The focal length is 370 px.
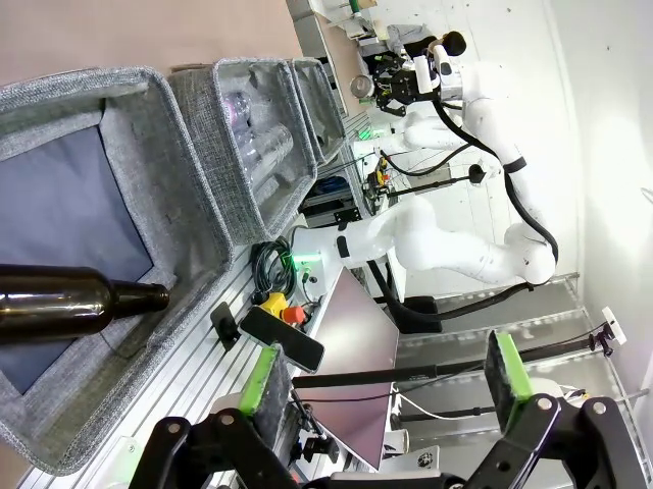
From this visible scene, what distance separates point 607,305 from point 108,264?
3.643 m

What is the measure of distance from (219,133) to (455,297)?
390.2 centimetres

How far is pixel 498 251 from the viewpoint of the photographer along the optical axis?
0.833m

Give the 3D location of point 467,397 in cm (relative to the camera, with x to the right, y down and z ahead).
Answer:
(118.0, 123.8, 277.4)

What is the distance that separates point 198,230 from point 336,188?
6.412 ft

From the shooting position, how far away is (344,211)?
84.42 inches

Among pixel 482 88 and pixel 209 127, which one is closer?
pixel 209 127

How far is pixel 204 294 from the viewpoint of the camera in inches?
13.05

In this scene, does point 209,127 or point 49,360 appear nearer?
point 49,360

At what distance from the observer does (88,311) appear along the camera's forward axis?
0.770 ft

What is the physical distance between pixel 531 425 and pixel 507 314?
3772 mm

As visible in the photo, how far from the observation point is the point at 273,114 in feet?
2.050

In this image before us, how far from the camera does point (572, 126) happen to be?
276.2 cm

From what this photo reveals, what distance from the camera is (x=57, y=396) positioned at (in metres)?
0.219

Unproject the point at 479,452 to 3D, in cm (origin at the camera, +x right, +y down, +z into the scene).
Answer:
(114.0, 152.1, 231.7)

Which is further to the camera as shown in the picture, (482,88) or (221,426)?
(482,88)

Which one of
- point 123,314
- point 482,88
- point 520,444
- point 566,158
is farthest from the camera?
point 566,158

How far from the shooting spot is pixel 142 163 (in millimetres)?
349

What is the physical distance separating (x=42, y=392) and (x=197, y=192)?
24.1 centimetres

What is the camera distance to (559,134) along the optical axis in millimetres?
2854

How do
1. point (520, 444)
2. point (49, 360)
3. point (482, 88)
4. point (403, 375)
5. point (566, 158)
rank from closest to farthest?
point (520, 444) < point (49, 360) < point (403, 375) < point (482, 88) < point (566, 158)

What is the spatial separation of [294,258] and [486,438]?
7.880 feet

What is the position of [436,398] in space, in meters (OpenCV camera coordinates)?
(0.932, 1.270, 2.887)
